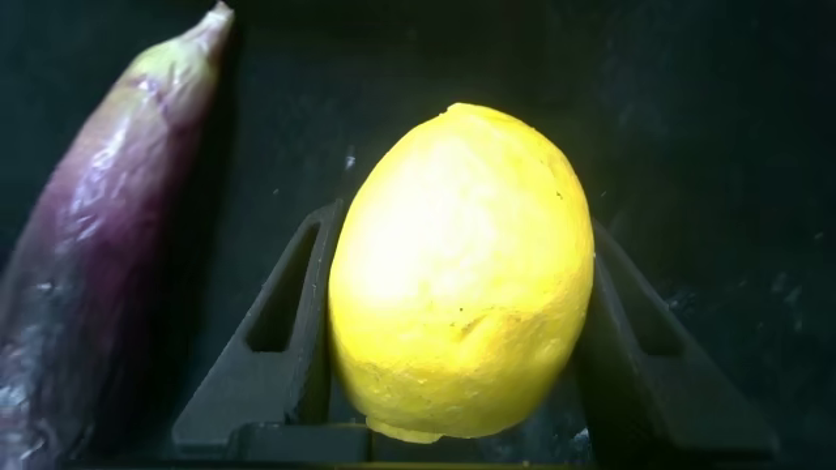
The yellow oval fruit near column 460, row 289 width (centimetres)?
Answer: 6.2cm
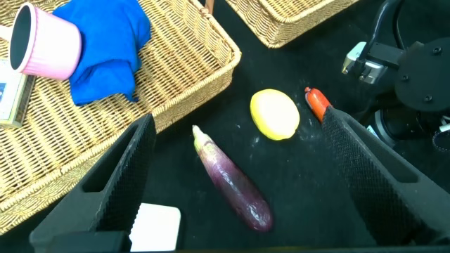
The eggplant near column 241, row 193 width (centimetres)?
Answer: 3.8cm
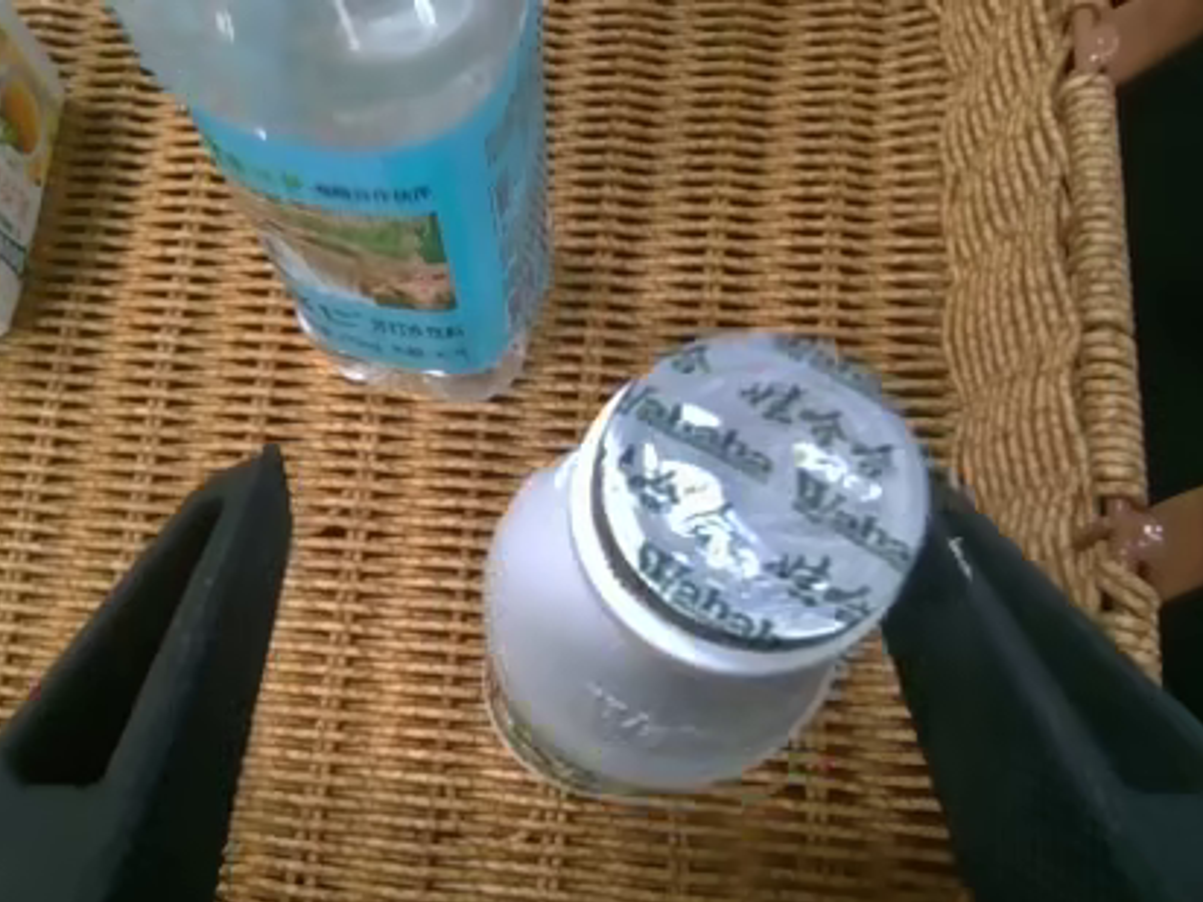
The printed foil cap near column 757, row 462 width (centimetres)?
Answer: 3.4cm
